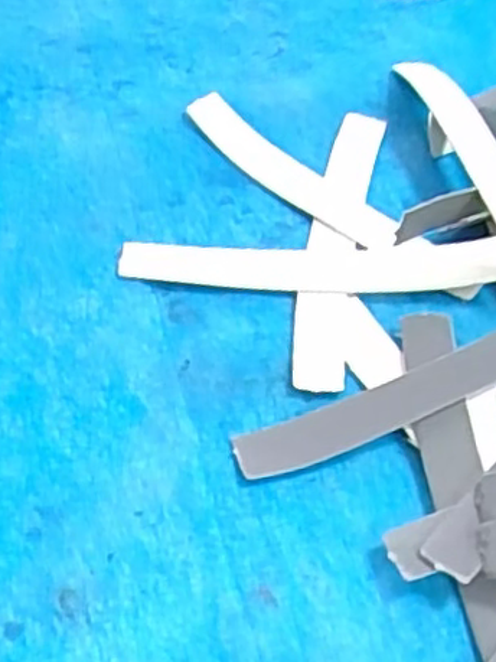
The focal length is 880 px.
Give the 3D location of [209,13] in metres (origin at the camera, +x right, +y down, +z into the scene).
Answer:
(-0.013, -0.107, 0.302)

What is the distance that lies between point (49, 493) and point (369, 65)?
0.169 metres

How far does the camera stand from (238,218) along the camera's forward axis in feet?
0.822

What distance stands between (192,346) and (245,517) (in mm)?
49

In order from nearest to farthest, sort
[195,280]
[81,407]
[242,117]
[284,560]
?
[284,560], [81,407], [195,280], [242,117]

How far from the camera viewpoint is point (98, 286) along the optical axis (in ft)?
0.775

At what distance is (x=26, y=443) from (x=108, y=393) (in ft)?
0.077

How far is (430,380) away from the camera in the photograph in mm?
210

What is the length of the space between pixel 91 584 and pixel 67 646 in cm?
1.4

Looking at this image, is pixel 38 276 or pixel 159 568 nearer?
pixel 159 568

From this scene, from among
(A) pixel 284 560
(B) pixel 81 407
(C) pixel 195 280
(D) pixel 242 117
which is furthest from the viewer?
(D) pixel 242 117

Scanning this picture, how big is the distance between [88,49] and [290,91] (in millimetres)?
69

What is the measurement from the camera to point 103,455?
20.6 cm

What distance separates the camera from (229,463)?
0.204m

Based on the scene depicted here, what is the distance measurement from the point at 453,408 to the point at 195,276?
78 mm

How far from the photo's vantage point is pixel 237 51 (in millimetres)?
288

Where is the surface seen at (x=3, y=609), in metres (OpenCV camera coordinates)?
(-0.052, 0.059, 0.182)

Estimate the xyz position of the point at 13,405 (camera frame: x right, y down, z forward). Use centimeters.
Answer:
(-5.8, 1.9, 21.5)

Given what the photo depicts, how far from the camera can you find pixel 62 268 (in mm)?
238

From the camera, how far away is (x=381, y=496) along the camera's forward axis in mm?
199

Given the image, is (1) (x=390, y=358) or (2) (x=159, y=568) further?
(1) (x=390, y=358)

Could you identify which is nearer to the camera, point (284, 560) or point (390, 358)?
point (284, 560)

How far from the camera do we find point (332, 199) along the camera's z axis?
25.1 cm
